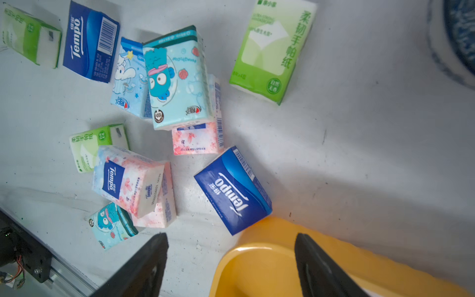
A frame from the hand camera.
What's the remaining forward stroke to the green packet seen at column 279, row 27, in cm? Around 10.2 cm.
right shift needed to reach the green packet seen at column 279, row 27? Yes.
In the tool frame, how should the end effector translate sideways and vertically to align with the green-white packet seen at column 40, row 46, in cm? Left by 26.7 cm; up by 10.3 cm.
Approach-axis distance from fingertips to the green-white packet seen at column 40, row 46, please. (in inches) Around 7.9 in.
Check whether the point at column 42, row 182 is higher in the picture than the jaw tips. Yes.
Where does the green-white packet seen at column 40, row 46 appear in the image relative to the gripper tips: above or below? Above.
